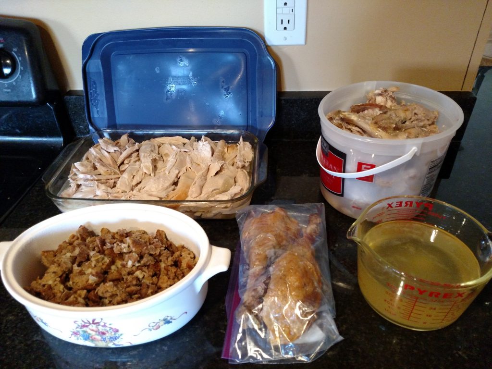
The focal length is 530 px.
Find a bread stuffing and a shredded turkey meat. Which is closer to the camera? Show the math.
Bread stuffing: at (110, 268), depth ≈ 68.8 cm
Shredded turkey meat: at (161, 169), depth ≈ 85.4 cm
Comparison: 68.8 < 85.4
Closer to the camera: bread stuffing
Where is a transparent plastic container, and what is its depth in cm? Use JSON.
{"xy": [182, 206], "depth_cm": 77.5}
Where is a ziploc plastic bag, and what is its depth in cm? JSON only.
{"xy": [280, 287], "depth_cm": 66.8}
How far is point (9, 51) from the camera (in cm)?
88.9
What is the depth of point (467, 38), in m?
0.883
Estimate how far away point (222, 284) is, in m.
0.731
